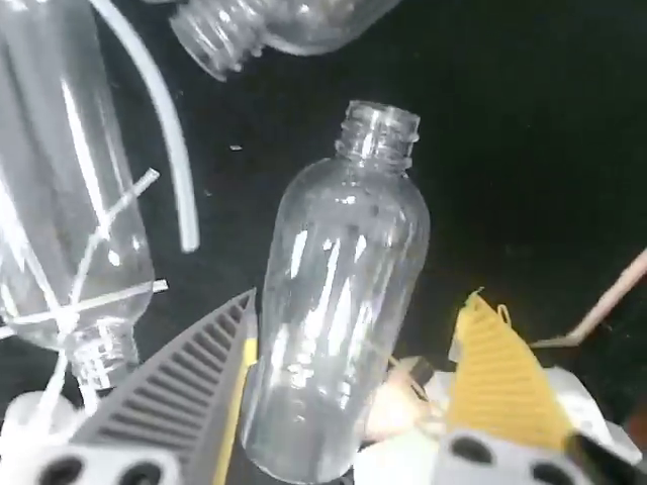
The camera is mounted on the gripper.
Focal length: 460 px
Pixel (424, 99) from pixel (146, 393), distance? Report lengths in centimeters. Format: JSON

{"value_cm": 12.7}

Measure how far pixel (110, 58) and pixel (497, 176) are from each other. Report lengths in centimeters. Format: JSON

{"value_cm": 15.2}

Between pixel (146, 393) and pixel (424, 99), which is nearer the lens? Format: JSON

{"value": "pixel (146, 393)"}

Pixel (196, 188) is how far from the camera? Report lengths in centimeters. Format: JSON

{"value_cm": 18.5}

At what distance from the camera does pixel (110, 58) appear? Report lengths in centimeters. Format: JSON

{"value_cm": 17.6}

How far does pixel (139, 400) lie from the point of view of this shot? Report lengths in centimeters. Format: JSON

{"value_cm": 9.9}

Is pixel (497, 176) nearer to the point the photo was taken from than pixel (533, 415)? Format: JSON

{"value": false}

Using depth, how far is pixel (139, 400) from pixel (533, 415)? Report lengths in centimeters. Format: JSON

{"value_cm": 8.5}

